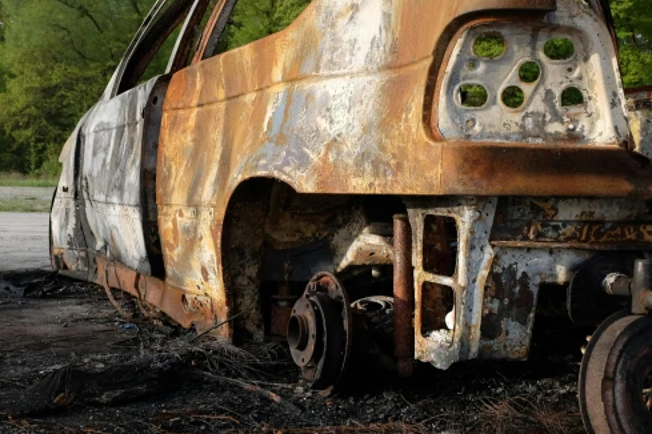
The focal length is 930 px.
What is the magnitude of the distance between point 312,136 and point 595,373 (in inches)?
47.2

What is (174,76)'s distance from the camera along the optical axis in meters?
4.52

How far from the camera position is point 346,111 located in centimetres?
305

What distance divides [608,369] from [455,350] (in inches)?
17.4

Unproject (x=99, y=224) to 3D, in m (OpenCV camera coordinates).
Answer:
(-1.41, 0.05, 5.74)

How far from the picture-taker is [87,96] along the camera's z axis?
43922 millimetres

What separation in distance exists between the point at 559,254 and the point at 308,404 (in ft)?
3.81

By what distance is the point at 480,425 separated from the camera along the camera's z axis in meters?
3.20

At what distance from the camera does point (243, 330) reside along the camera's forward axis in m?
3.99

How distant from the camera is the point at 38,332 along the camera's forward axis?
535cm

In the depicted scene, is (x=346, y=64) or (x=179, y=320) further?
(x=179, y=320)

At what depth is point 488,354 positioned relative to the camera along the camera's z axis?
2822 mm

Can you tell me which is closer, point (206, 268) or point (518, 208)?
point (518, 208)

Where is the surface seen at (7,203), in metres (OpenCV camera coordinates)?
(-8.23, -0.36, 23.82)

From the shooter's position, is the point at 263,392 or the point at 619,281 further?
the point at 263,392

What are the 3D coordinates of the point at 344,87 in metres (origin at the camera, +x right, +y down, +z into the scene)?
(0.06, -0.43, 3.08)

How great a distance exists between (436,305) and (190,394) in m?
1.24

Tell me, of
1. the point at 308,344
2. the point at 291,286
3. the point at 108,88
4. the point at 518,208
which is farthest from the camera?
the point at 108,88

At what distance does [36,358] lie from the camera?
453 cm

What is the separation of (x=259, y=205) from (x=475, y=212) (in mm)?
1331

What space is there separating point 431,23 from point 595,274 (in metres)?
0.91

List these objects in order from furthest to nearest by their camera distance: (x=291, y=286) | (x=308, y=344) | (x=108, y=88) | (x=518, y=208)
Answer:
(x=108, y=88), (x=291, y=286), (x=308, y=344), (x=518, y=208)

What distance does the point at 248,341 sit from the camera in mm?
3996
